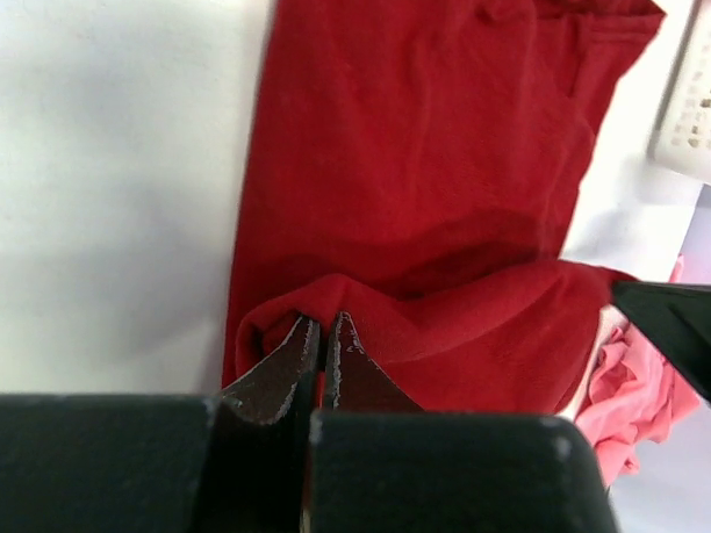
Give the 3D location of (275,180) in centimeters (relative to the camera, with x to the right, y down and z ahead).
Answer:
(-2.8, -3.1, 16.1)

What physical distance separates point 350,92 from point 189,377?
0.396ft

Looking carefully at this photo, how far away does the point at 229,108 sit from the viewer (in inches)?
5.74

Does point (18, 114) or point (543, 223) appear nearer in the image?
point (18, 114)

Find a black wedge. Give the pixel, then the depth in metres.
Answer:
[675, 328], 0.278 metres

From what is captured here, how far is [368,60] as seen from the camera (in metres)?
0.17

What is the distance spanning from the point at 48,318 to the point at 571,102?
28.1 cm

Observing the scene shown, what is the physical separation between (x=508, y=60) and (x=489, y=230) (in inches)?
3.52

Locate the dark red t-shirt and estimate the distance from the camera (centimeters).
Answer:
(419, 159), 20.4 centimeters

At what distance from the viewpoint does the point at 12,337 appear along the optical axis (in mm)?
126

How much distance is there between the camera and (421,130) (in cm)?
19.5

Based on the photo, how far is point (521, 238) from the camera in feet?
0.93

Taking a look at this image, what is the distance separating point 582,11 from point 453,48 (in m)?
0.11

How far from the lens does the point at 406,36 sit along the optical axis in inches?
6.83

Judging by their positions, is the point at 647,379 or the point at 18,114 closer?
the point at 18,114

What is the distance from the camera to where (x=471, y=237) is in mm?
252

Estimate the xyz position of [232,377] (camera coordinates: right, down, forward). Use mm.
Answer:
(-48, 44, 177)

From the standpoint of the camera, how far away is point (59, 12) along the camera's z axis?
11.2cm

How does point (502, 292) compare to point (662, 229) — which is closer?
point (502, 292)
